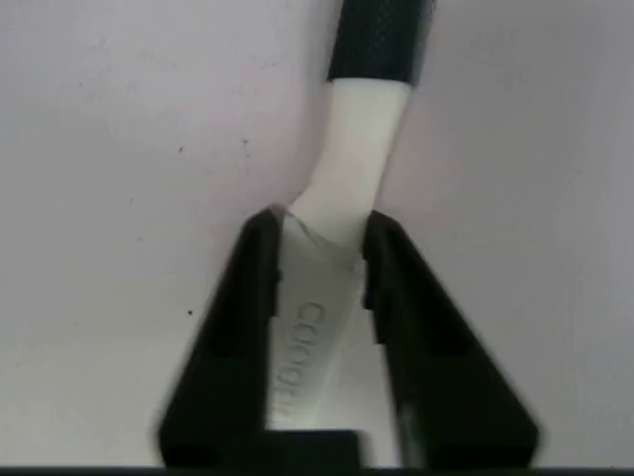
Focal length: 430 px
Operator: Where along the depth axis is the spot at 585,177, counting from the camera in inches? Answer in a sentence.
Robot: I'd estimate 5.4 in.
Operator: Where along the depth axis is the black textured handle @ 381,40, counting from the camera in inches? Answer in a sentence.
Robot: I'd estimate 4.6 in.
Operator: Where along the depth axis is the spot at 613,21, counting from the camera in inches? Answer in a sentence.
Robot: I'd estimate 4.9 in.
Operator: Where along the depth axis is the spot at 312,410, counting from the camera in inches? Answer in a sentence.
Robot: I'd estimate 5.8 in.
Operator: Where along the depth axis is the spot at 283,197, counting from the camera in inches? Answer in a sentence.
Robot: I'd estimate 5.2 in.
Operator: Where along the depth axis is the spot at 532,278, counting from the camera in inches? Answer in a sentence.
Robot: I'd estimate 5.7 in.
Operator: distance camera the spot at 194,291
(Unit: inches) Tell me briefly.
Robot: Close to 5.4 in.
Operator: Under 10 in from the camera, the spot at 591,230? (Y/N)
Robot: Y
